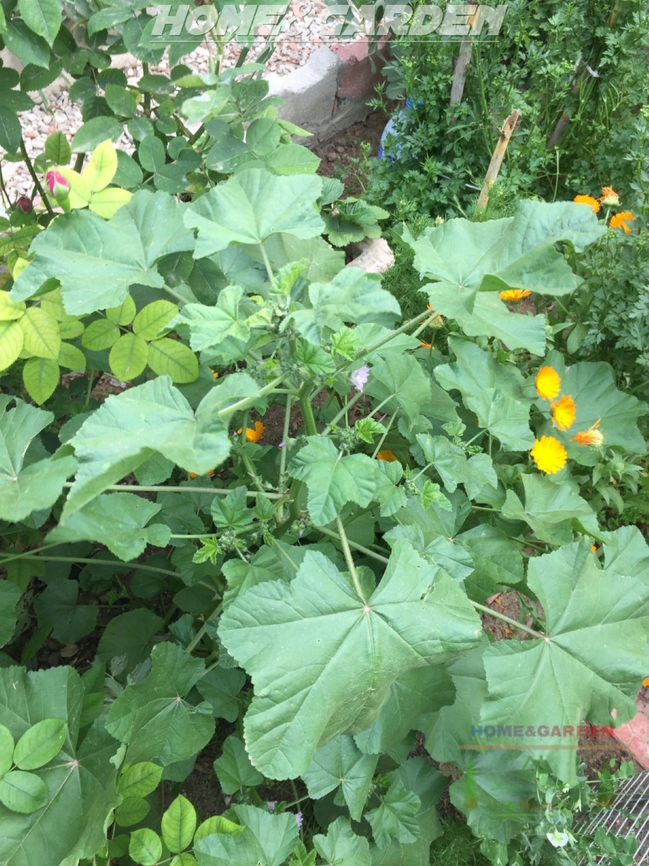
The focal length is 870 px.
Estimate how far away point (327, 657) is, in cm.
107.6
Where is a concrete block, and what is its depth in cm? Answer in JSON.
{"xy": [309, 90], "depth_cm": 212.6}
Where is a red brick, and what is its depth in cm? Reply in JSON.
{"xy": [357, 69], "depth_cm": 219.3}
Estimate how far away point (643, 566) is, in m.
1.241
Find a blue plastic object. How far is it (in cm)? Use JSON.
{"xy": [394, 131], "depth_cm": 202.6}
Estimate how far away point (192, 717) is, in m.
1.243
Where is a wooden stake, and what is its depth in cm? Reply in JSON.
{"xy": [497, 158], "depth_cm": 161.4}
